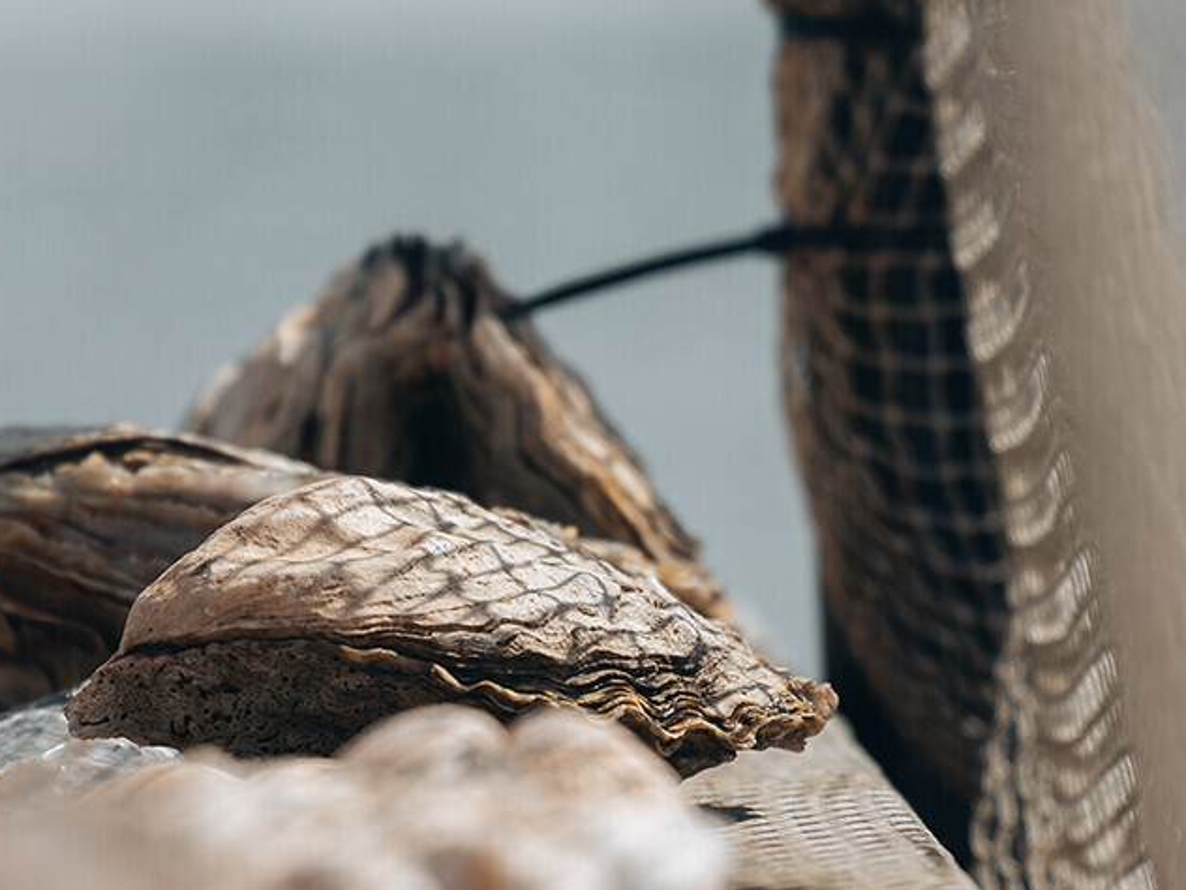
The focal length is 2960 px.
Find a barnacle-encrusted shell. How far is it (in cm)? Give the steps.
Pixel: (423, 631)
Opposite edges: (132, 614), (828, 688)
Size in pixels = √((828 - 132)² + (688 - 614)²) = 700 px
True size ≈ 8.5 cm
Depth = focal length × true size / size in pixels = 2960 × 8.5 / 700 = 35.9 cm
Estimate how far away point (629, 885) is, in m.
0.254
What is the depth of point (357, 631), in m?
0.352
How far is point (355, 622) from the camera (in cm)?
35.2
